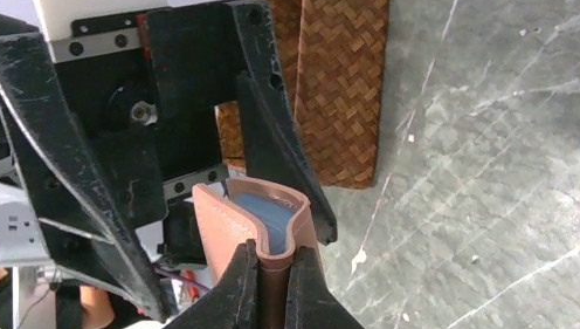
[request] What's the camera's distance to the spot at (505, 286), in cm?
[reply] 30.6 centimetres from the camera.
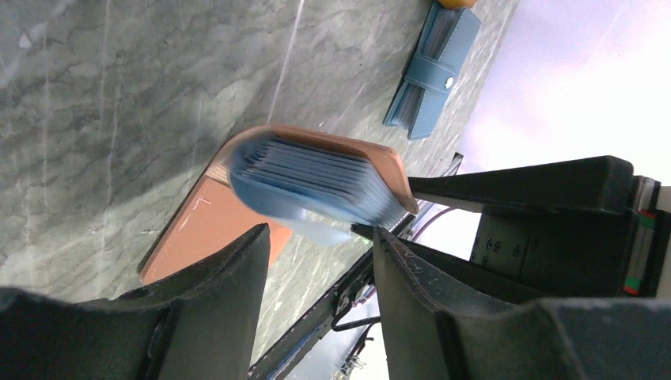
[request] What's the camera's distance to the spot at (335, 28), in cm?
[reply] 18.2 centimetres from the camera.
